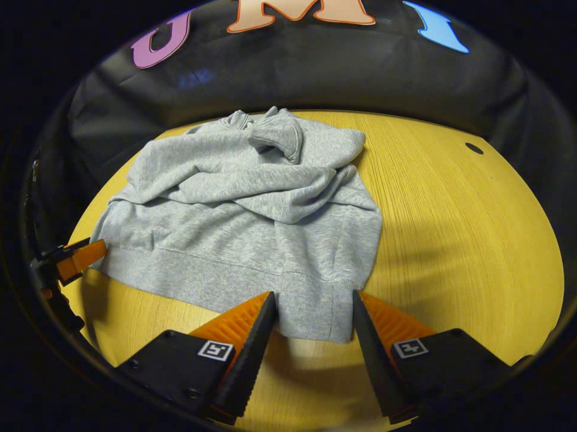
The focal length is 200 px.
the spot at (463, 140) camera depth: 324 mm
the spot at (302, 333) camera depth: 122 mm
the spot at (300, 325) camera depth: 125 mm
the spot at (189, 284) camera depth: 162 mm
